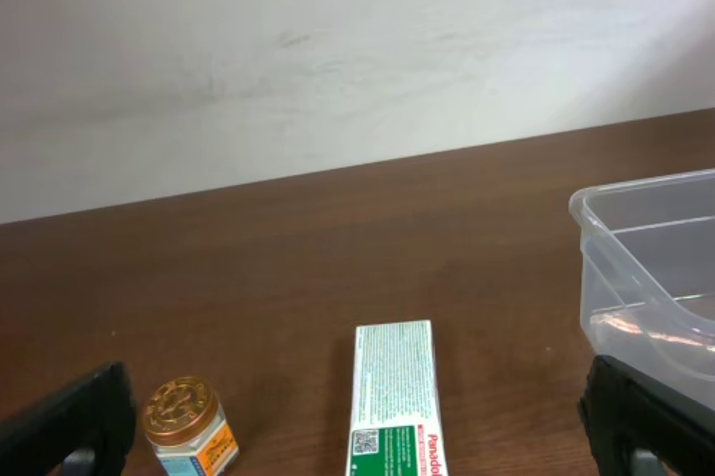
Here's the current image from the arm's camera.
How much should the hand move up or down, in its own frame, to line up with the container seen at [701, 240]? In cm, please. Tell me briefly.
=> Move 7.5 centimetres down.
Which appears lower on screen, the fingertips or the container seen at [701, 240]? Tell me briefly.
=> The fingertips are lower in the image.
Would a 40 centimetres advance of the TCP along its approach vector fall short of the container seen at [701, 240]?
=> no
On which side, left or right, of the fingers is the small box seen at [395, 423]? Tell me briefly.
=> My answer: right.
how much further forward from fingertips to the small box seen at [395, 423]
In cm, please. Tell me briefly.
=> Still 10.3 centimetres.
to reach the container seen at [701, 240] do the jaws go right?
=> yes
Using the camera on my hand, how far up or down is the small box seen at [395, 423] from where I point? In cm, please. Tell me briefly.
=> Offset is 13.4 centimetres down.
